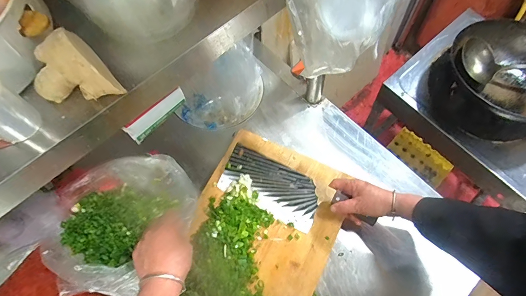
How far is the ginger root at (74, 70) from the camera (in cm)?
30.1
